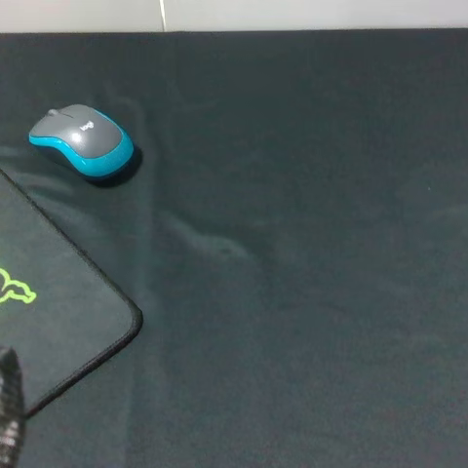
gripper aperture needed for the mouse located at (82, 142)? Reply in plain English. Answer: The mouse located at (82, 142) has a width of 5 cm.
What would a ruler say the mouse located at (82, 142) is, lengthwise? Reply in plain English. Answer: The longest measurement of the mouse located at (82, 142) is around 8 cm.
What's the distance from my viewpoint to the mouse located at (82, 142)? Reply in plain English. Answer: The estimated depth of the mouse located at (82, 142) from the camera is 46 cm.
